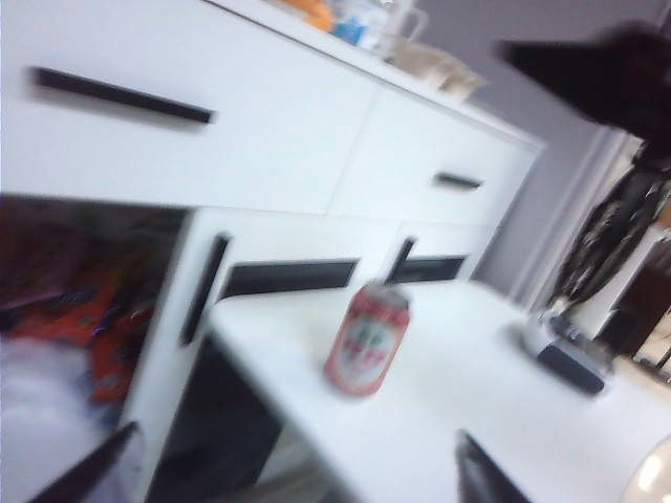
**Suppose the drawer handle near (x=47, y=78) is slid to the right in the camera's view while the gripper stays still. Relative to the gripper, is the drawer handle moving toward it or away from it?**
Toward it

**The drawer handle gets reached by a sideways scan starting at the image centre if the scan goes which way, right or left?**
Left

